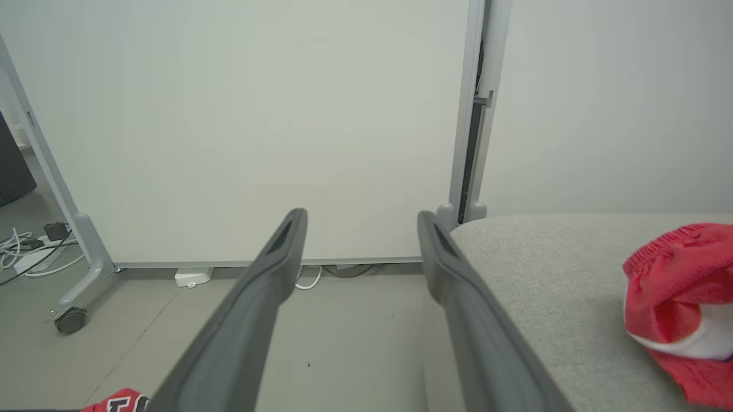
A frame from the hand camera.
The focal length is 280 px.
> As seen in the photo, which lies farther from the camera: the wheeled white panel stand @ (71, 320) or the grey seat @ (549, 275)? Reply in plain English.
Of the wheeled white panel stand @ (71, 320) and the grey seat @ (549, 275), the one sitting further away is the wheeled white panel stand.
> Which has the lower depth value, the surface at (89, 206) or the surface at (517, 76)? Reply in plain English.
Out of the surface at (89, 206) and the surface at (517, 76), closest to the camera is the surface at (517, 76).
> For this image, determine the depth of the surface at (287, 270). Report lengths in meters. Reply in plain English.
The distance from the camera to the surface at (287, 270) is 0.08 metres.
